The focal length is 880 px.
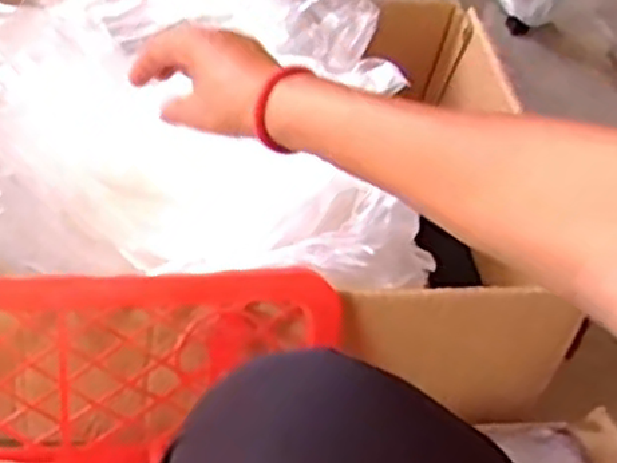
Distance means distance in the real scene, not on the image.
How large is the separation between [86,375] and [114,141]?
192mm

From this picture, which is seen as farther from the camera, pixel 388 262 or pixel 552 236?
pixel 388 262

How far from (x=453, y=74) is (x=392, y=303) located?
323 millimetres

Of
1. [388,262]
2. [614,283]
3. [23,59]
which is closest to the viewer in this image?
[614,283]

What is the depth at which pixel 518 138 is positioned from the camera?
15.36 inches

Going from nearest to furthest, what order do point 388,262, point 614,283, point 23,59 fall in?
point 614,283, point 388,262, point 23,59

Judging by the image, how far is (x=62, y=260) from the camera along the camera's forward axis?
587mm

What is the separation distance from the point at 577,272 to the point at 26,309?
0.34 metres

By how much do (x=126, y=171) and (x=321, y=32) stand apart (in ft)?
0.65

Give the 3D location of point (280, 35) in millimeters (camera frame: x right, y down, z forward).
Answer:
(-24, -160, 716)

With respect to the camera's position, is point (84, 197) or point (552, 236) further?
point (84, 197)

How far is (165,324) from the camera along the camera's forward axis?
584 millimetres

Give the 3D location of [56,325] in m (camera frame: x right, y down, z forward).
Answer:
(-0.165, 0.063, 0.563)

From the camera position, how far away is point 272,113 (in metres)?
0.48

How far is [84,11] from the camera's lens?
704 mm

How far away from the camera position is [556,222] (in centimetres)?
37.1

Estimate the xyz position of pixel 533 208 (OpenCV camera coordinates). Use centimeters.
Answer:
(8.9, -1.0, 37.8)

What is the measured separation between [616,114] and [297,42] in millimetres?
519

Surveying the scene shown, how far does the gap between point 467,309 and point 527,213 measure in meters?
0.26

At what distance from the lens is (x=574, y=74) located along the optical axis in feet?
3.70

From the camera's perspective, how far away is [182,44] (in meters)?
0.53

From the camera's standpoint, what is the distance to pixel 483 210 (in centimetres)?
39.8
